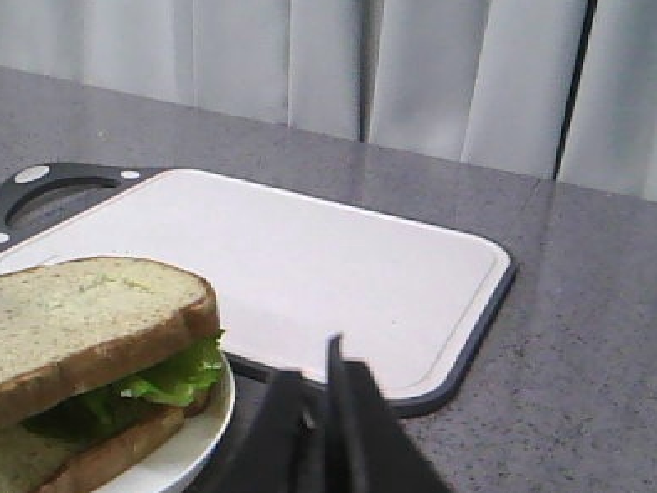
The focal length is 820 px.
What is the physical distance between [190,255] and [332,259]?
0.325ft

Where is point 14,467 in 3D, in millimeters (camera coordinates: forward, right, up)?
(341, -128, -90)

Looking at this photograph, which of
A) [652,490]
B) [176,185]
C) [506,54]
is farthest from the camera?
[506,54]

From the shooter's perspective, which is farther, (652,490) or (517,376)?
(517,376)

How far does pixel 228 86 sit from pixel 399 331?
1.542ft

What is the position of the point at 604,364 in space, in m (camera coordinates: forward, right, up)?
(0.496, 0.162, -0.069)

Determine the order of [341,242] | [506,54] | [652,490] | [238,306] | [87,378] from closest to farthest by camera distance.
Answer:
[87,378], [652,490], [238,306], [341,242], [506,54]

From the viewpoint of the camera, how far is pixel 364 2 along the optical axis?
803mm

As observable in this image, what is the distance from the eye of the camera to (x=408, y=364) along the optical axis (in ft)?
1.52

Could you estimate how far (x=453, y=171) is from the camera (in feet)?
2.58

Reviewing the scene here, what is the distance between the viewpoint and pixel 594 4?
72.5 centimetres

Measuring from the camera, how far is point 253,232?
610 millimetres

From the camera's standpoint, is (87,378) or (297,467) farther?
(87,378)

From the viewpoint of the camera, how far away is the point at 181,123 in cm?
85.6

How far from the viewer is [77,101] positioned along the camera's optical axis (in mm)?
895

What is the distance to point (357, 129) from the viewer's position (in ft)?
2.78

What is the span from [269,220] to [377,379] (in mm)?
216

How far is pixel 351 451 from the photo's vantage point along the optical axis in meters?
0.09

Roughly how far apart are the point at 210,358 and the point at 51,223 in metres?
0.26

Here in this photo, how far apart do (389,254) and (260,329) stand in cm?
14.2

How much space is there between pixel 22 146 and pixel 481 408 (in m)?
0.51

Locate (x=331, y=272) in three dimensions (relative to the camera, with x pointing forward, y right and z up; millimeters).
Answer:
(561, 2, -18)

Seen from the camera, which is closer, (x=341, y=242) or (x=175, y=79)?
(x=341, y=242)
